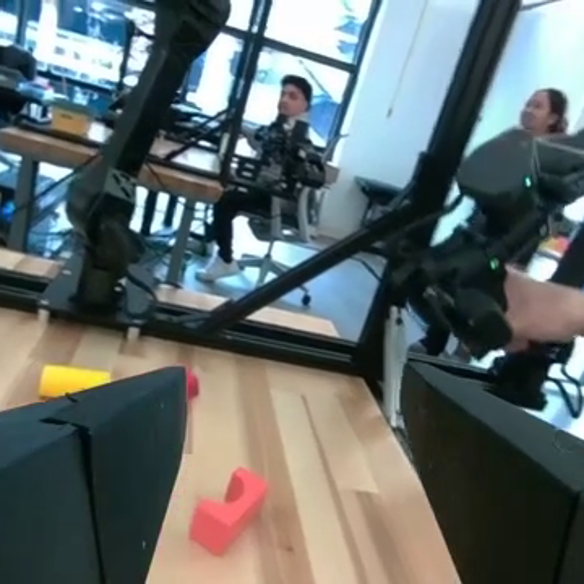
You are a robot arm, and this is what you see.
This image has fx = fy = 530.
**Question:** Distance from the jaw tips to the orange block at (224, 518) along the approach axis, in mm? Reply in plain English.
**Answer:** Measured along the approach axis, the fingertips are short of the orange block at (224, 518) by 197 mm.

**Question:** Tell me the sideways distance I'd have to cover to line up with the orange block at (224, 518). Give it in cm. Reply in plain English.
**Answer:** Centering the tool tip on the orange block at (224, 518) calls for a sideways translation of 2.6 cm to the left.

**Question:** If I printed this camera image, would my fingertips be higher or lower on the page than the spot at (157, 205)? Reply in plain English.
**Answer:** The fingertips are lower in the camera image.

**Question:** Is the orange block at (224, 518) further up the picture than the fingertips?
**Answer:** No.

